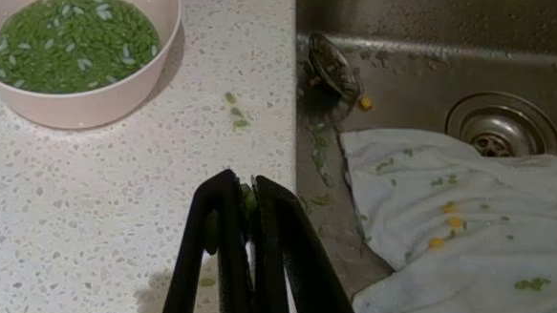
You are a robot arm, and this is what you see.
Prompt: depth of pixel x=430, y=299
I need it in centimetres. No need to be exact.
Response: 51

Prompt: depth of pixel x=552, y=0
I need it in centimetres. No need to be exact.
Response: 63

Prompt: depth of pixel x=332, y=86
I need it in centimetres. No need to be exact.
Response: 63

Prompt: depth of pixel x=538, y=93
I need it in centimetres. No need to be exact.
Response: 67

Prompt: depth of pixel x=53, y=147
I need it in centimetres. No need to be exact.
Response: 34

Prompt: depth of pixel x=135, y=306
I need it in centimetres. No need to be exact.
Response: 30

